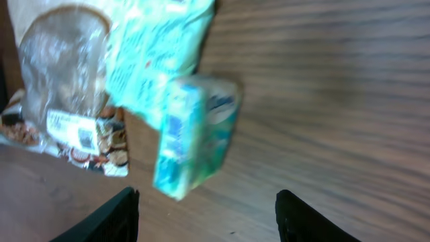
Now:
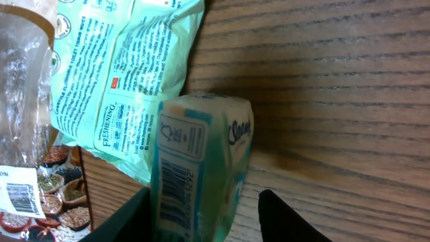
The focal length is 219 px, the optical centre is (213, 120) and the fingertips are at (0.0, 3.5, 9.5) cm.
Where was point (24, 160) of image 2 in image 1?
[88, 114]
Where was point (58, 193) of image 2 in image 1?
[108, 138]
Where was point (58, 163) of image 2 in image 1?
[108, 118]
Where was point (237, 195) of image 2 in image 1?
[221, 148]
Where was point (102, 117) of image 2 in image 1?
[138, 87]
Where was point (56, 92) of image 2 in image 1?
[110, 68]
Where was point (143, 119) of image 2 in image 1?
[164, 90]
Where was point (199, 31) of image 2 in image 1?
[208, 30]
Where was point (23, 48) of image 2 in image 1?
[89, 36]
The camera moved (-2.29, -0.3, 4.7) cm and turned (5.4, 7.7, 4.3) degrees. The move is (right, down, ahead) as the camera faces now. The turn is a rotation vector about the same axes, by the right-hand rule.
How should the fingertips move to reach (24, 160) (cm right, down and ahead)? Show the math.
Match in image 1: (88, 114)
Lens distortion: small
Without the rotation = (88, 114) rotated by (-5.4, -7.7, -4.3) degrees = (46, 147)
Shift in x = 46 - 24 = 22 px
Pixels from centre = 46 - 213 = -167 px
Depth = (focal length · move right - pixels from centre · move ahead) / shift = (219 · (-2.29) - (-167) · 4.7) / 22 = (-501.51 - (-784.9)) / 22 = 283.39 / 22 = 12.9 cm
Right of the camera ≈ -11.3 cm
Down from the camera ≈ 2.5 cm
From the fingertips = (right, down, depth) - fingertips = (-11.3, 2.5, 12.9) - (0.0, 3.5, 9.5) = (-11.3, -1.0, 3.4) cm
Between the fingers? no
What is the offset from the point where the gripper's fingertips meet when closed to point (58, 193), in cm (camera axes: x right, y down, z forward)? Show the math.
Match in image 1: (108, 138)
Lens distortion: small
Without the rotation = (108, 138) rotated by (-5.4, -7.7, -4.3) degrees = (70, 171)
Shift in y = 171 - 193 = -22 px
Pixels from centre = 171 - 120 = 51 px
Depth = (focal length · move down - pixels from centre · move ahead) / shift = (219 · (-0.3) - 51 · 4.7) / (-22) = (-65.7 - 239.7) / (-22) = -305.4 / (-22) = 13.9 cm
Right of the camera = (x - centre x) · depth / focal length = (58 - 213) · 13.9 / 219 = -9.8 cm
Down from the camera = (y - centre y) · depth / focal length = (193 - 120) · 13.9 / 219 = 4.6 cm
From the fingertips = (right, down, depth) - fingertips = (-9.8, 4.6, 13.9) - (0.0, 3.5, 9.5) = (-9.8, 1.1, 4.4) cm
Between the fingers? no
